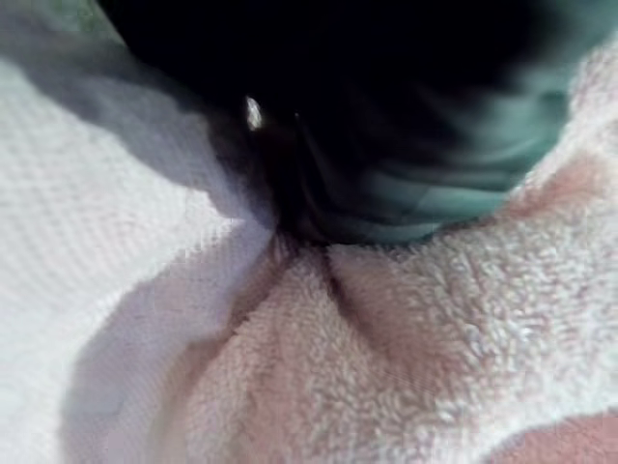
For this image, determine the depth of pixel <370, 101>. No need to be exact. 65 millimetres
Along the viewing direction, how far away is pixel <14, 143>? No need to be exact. 59 millimetres
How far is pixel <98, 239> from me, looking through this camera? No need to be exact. 74 millimetres
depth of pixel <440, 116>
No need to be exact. 58 millimetres
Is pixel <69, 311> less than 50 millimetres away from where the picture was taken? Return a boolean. false
